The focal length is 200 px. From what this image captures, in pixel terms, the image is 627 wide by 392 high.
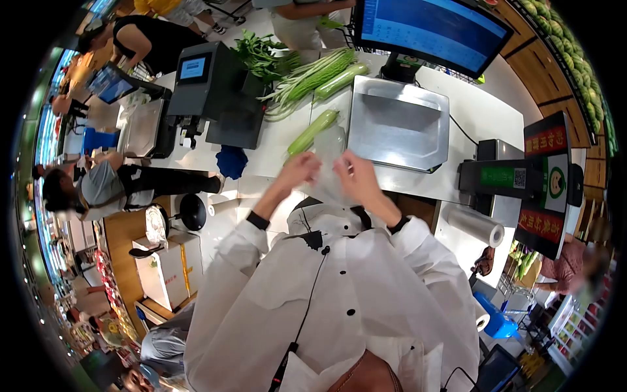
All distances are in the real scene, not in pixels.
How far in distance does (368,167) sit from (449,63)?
42.9 cm

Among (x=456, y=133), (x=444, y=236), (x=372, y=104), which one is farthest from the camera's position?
(x=444, y=236)

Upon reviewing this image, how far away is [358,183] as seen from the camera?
393 mm

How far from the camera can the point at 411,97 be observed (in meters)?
0.592

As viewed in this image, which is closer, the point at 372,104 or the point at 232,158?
the point at 372,104

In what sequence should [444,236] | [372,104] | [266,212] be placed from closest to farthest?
[266,212], [372,104], [444,236]

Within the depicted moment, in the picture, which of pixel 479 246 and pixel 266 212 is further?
pixel 479 246

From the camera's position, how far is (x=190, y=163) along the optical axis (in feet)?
2.724

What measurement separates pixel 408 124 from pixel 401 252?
1.419 ft

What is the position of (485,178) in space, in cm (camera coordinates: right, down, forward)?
(62.1, -8.7, 54.5)

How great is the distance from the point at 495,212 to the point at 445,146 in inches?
14.26

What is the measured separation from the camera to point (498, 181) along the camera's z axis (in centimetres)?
45.7

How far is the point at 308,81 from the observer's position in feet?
2.198

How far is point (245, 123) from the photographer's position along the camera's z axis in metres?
0.720

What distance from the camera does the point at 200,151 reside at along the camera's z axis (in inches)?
32.74

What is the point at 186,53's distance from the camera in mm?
366

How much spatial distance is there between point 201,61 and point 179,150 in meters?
0.628

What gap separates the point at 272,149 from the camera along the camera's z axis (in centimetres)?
76.6

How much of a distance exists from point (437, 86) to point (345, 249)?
816 millimetres

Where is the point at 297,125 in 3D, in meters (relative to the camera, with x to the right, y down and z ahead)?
(-0.077, -0.306, 0.760)

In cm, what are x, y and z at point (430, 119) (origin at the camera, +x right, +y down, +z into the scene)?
(39.1, -28.5, 57.2)

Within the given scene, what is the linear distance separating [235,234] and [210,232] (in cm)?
155.6
